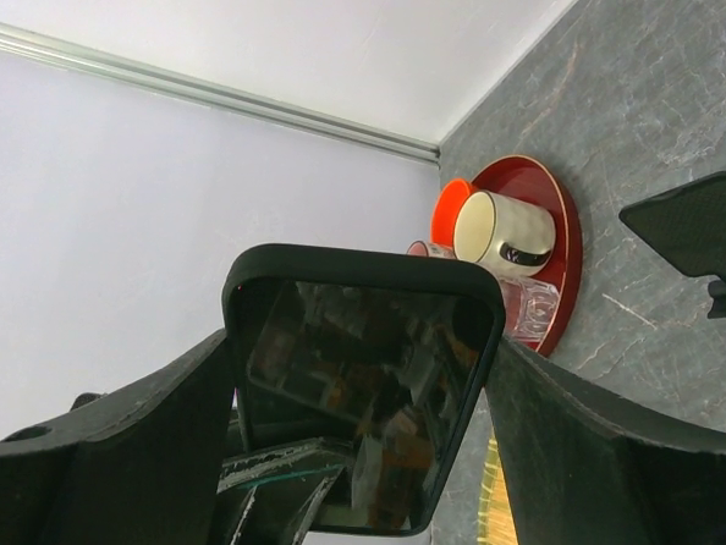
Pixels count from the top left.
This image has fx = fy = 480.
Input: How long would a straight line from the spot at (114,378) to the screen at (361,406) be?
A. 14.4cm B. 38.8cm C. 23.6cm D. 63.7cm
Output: D.
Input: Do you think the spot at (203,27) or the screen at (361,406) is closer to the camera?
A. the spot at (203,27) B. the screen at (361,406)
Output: B.
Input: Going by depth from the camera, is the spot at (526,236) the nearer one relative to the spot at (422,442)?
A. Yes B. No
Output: B.
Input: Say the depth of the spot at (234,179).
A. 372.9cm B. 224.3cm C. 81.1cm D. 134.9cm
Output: C.
